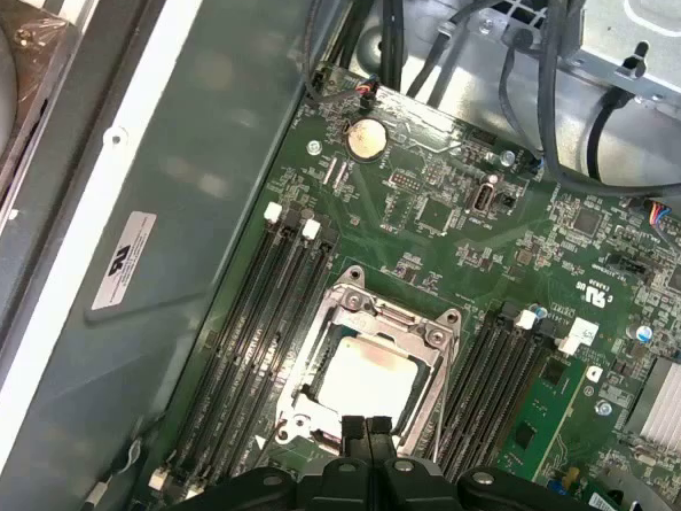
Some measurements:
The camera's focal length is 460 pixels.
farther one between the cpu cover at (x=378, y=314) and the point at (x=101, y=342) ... cpu cover at (x=378, y=314)
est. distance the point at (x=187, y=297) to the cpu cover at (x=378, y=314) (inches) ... 3.7
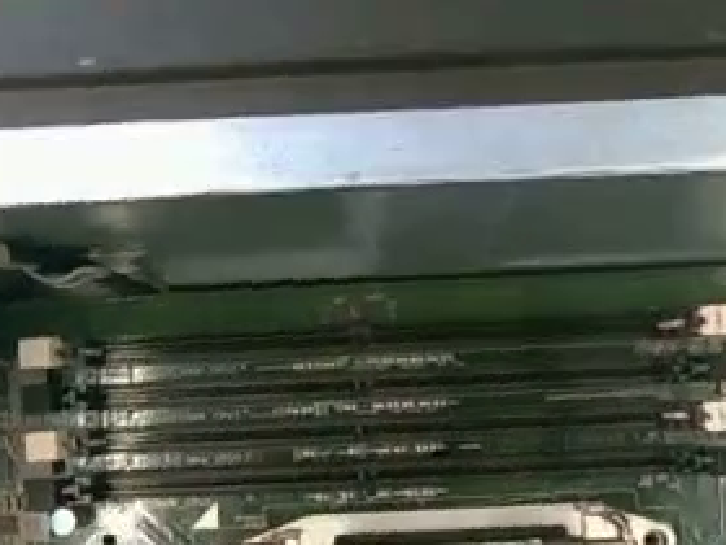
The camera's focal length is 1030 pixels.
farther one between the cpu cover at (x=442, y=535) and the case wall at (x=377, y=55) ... cpu cover
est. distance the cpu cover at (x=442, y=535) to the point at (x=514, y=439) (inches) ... 1.1
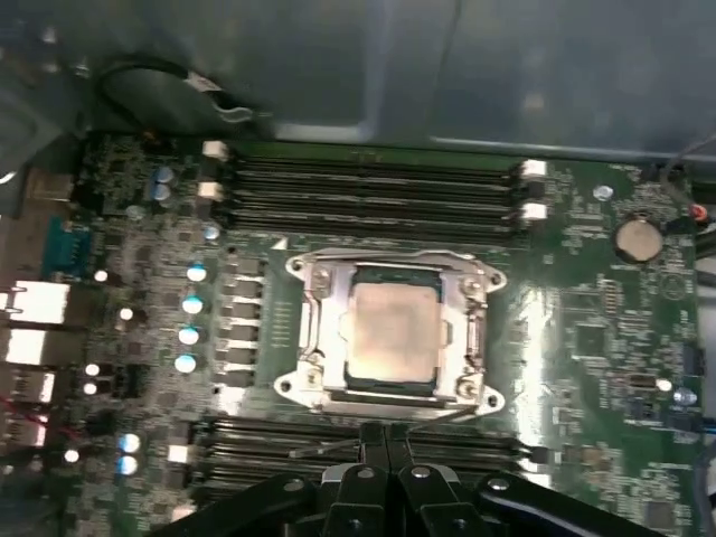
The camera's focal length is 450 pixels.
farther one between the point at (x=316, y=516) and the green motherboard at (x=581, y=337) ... green motherboard at (x=581, y=337)
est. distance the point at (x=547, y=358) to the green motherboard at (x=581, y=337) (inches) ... 0.7
